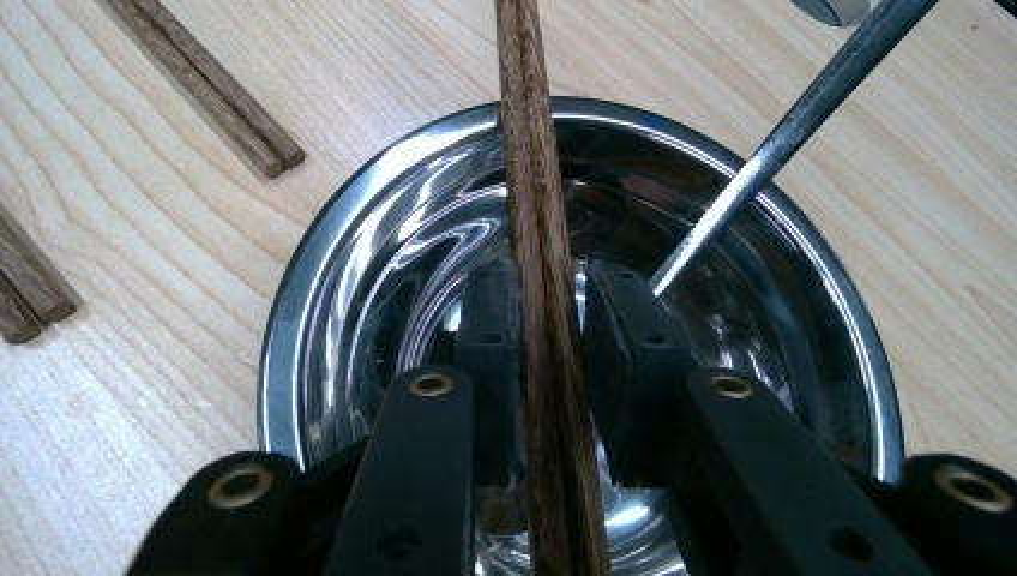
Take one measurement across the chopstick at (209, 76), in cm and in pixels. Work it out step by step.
Actual span ≈ 1.3 cm
Edge pixels: (191, 93), (220, 67)
Span in pixels = √((220 - 191)² + (93 - 67)²) = 39 px
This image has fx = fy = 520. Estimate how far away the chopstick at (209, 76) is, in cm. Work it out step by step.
Distance = focal length × actual span / span in pixels = 520 × 1.3 / 39 = 17.3 cm
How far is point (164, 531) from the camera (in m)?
0.052
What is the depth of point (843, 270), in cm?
13.0
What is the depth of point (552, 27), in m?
0.212
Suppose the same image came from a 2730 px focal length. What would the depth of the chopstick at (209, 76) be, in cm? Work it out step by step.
Distance = focal length × actual span / span in pixels = 2730 × 1.3 / 39 = 91.0 cm
